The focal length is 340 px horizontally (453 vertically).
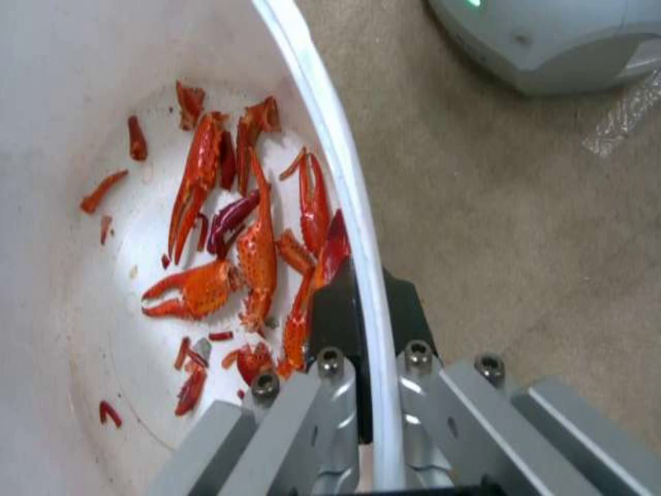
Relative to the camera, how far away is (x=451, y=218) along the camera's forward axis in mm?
737

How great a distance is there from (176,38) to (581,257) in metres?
0.75

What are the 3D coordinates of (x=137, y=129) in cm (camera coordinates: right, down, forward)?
(-10.6, -4.8, 18.2)

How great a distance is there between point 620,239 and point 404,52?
525 millimetres

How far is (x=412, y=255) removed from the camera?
75.7 cm

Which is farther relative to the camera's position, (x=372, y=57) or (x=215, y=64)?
(x=372, y=57)

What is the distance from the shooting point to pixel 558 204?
66.8 centimetres

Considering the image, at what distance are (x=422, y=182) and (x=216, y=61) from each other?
0.66m

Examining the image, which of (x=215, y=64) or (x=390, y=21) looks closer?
(x=215, y=64)

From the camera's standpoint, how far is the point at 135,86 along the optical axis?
0.558 ft

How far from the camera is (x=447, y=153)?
0.75 m

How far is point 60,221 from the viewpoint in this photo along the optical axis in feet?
0.62

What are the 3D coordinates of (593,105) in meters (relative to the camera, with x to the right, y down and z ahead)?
(0.507, -0.207, 0.647)

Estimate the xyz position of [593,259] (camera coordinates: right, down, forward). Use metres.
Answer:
(0.506, 0.016, 0.645)

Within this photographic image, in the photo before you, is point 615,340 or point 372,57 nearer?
point 615,340

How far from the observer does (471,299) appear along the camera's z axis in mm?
713

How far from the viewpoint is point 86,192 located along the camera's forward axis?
0.19 meters

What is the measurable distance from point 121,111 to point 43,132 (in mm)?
38

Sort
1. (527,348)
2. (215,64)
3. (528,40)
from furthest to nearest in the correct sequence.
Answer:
(527,348) → (528,40) → (215,64)

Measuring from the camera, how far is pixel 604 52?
20.17 inches

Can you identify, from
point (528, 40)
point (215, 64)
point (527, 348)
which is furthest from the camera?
point (527, 348)

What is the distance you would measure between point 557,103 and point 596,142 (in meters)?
0.09

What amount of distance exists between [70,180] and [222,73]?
0.323 feet
